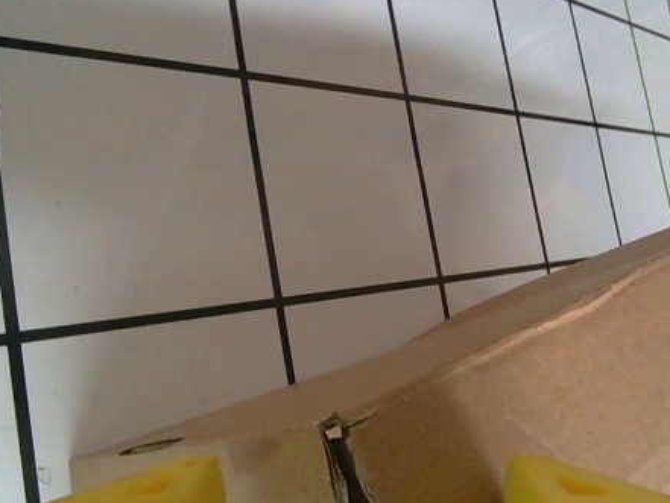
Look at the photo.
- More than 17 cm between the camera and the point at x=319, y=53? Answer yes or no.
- yes
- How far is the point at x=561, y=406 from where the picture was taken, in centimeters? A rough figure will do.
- approx. 11 cm
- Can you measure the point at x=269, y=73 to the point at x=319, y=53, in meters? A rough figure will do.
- approx. 0.03 m
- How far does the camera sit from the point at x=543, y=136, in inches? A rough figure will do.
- approx. 16 in
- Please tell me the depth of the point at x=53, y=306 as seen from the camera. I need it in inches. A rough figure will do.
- approx. 8 in
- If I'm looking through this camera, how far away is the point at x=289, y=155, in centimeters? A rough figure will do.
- approx. 27 cm
